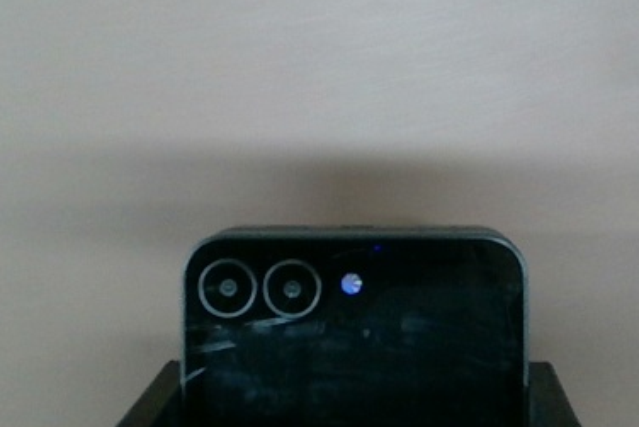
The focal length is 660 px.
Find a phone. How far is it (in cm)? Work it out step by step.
Pixel: (354, 358)
Edge pixels: (182, 382), (525, 382)
Apparent size = 525 − 182 = 343 px
Actual size ≈ 7.2 cm
Distance = focal length × actual size / apparent size = 660 × 7.2 / 343 = 13.9 cm
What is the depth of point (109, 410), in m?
0.216
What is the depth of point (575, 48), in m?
0.207
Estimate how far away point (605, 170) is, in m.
0.209
